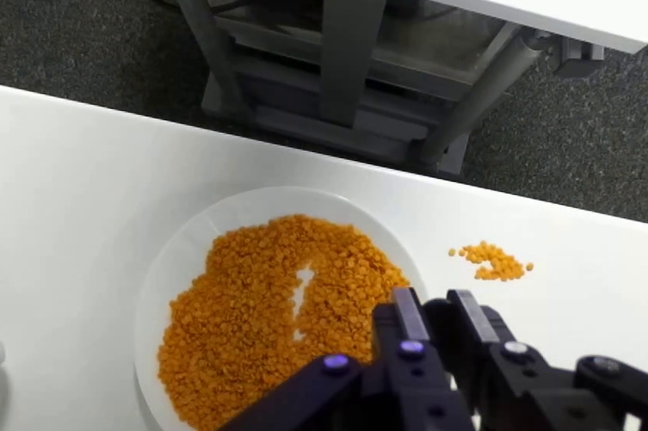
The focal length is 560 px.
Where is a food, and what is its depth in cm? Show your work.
Position in the image: (232, 351)
Opposite edges: (159, 359), (386, 257)
Apparent size = √((386 - 159)² + (359 - 257)²) = 249 px
True size ≈ 15.2 cm
Depth = focal length · true size / apparent size = 560 · 15.2 / 249 = 34.2 cm
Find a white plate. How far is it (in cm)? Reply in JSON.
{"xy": [259, 205], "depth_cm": 34.6}
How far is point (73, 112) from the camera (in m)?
0.36
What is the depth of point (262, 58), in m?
1.12
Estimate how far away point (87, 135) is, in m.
0.36
